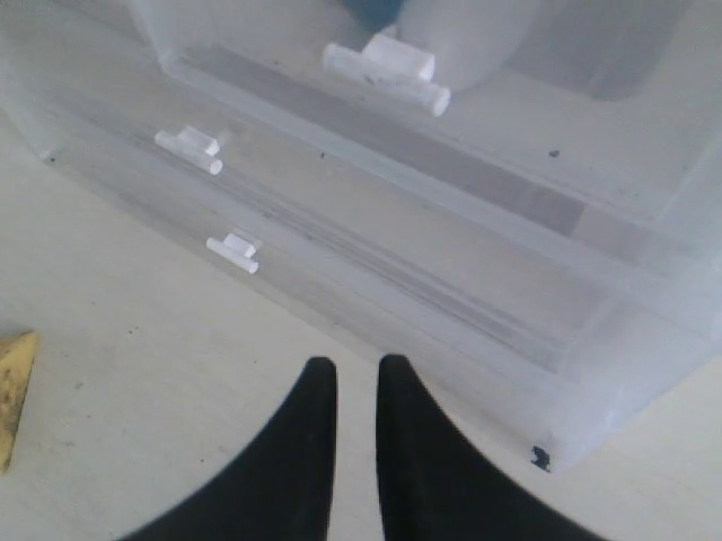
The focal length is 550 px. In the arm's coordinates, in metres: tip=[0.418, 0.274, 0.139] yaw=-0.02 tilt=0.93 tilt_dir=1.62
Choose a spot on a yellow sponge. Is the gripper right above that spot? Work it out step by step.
Yellow sponge: at (18, 348)
Where the gripper would land: (379, 500)
Offset right in the image ≈ -0.177 m
Offset up in the image ≈ 0.068 m
Image right, in the arm's axes = (cos(yaw), sin(yaw)) = (cos(-0.02), sin(-0.02)) = (1.000, -0.020)
Image up, in the arm's axes = (-sin(yaw), cos(yaw)) = (0.020, 1.000)
Move = offset right · image right + offset up · image up = -0.177 · (1.000, -0.020) + 0.068 · (0.020, 1.000) = (-0.176, 0.072) m
Target = tip + move = (0.418, 0.274) + (-0.176, 0.072) = (0.242, 0.346) m
Length of the move = √((-0.176)² + 0.072²) = 0.190 m
Lined up (within 0.02 m)? 0.190 ≥ 0.02, so no
